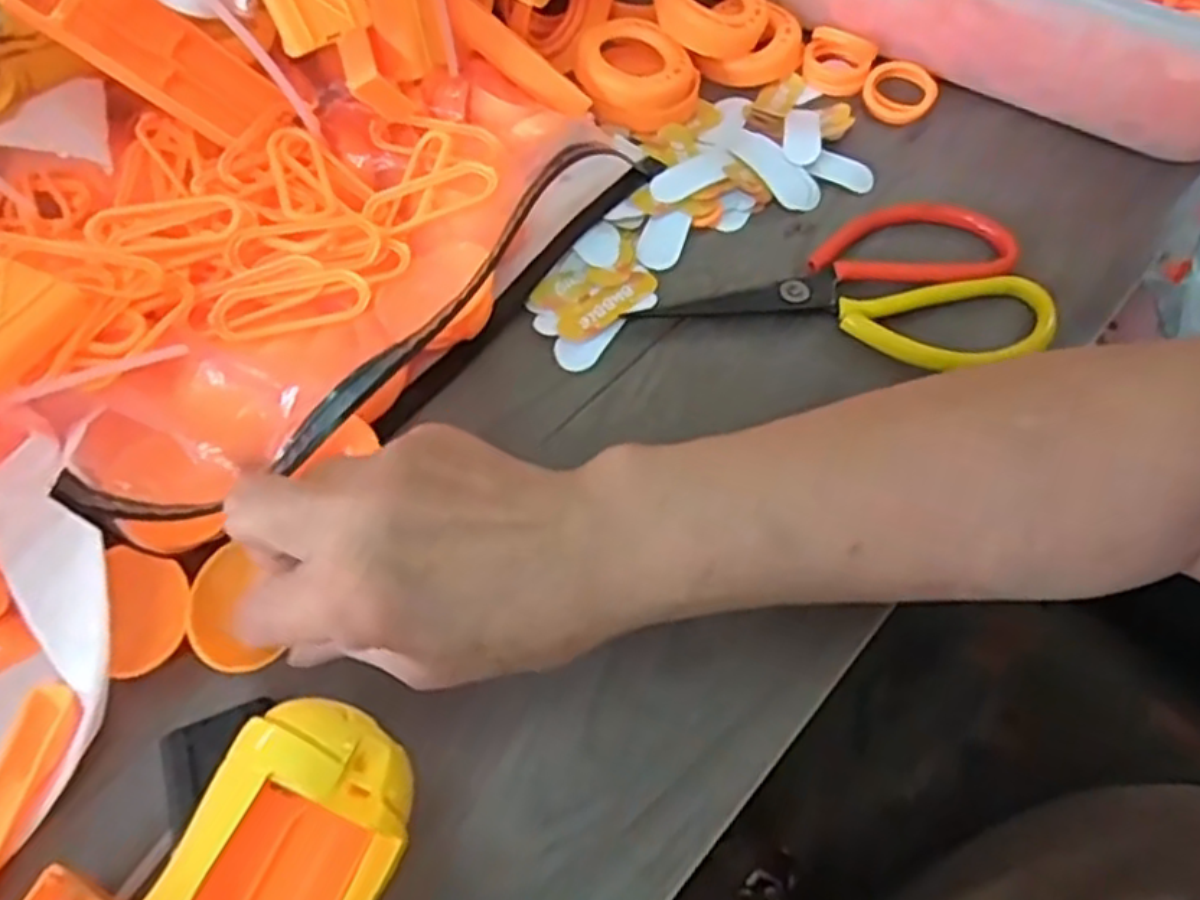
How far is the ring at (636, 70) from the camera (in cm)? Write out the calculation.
Endpoints: (575, 75), (700, 75)
Actual size ≈ 6.1 cm
Apparent size = 700 - 575 = 125 px
Focal length ≈ 900 px
Depth = focal length × actual size / apparent size = 900 × 6.1 / 125 = 43.9 cm
